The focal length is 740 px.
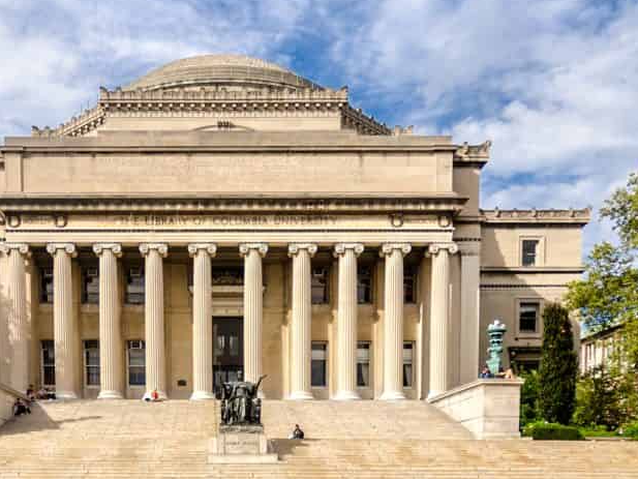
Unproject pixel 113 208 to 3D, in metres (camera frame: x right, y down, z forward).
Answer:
(-12.31, -1.84, 42.65)

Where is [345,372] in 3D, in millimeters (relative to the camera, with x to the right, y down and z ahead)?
(1343, 7750, 45446)

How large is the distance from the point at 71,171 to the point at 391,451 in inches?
1064

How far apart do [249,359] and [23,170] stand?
1839 cm

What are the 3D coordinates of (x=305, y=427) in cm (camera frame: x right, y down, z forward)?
(-82, 852, 3527)

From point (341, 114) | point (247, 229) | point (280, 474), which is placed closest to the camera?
point (280, 474)

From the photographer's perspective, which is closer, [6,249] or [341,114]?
[6,249]

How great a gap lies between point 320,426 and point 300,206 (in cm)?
1339

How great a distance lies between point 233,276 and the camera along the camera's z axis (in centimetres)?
4764

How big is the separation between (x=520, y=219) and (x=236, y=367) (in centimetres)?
2236

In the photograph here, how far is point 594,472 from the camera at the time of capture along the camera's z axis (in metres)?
26.7

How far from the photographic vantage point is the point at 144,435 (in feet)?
105

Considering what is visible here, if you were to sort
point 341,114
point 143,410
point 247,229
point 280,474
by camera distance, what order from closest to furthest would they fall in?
point 280,474, point 143,410, point 247,229, point 341,114

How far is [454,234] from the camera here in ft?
157

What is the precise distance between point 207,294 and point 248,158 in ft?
29.5

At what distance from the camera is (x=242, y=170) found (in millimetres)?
46231

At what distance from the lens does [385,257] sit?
45547mm

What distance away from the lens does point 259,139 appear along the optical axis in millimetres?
47029

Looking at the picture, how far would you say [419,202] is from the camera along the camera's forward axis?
44.6 metres

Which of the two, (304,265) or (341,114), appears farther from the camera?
(341,114)

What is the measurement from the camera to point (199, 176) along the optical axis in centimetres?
4593

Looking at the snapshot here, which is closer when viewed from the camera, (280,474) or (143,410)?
(280,474)

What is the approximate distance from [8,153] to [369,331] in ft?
84.2
